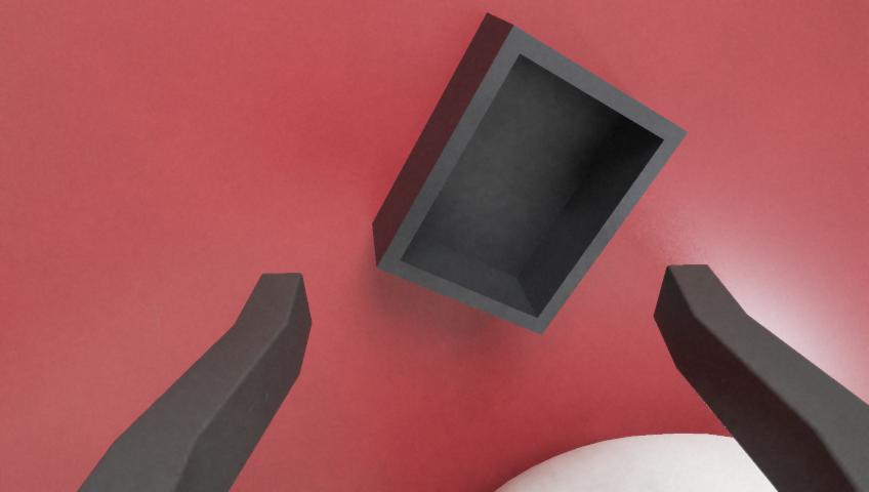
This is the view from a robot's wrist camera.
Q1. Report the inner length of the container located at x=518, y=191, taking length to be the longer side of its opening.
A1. 6.5 cm

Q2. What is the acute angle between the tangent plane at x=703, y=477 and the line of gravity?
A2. 21 degrees

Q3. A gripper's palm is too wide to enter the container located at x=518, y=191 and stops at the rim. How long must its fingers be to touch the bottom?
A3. 2.6 cm

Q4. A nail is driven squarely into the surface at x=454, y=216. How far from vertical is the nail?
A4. 0 degrees

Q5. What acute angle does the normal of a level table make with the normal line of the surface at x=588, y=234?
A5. 90 degrees

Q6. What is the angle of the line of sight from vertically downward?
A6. 28 degrees

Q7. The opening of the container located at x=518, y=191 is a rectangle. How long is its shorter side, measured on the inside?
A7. 4.9 cm

